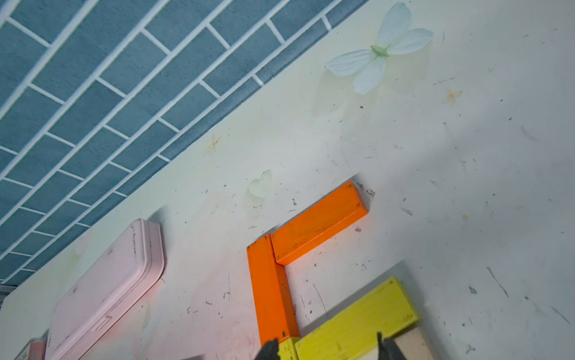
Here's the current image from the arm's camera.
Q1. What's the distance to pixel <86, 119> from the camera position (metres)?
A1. 0.432 metres.

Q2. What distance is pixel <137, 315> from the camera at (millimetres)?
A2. 353 millimetres.

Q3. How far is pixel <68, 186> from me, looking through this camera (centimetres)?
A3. 51.6 centimetres.

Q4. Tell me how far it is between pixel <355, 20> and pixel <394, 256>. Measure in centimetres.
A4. 28.2 centimetres.

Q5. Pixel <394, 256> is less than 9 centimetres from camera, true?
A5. No.

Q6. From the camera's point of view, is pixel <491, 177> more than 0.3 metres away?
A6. No.

